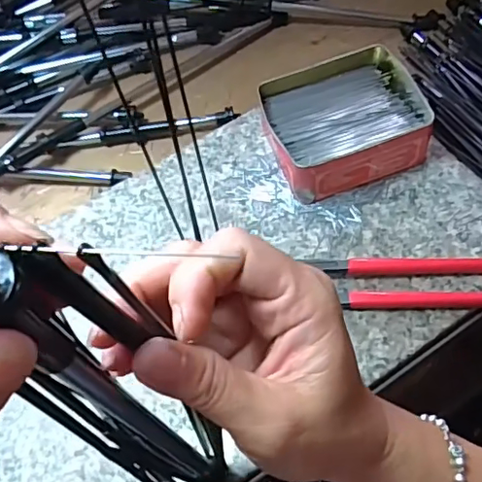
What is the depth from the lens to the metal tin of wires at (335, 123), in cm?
45.3
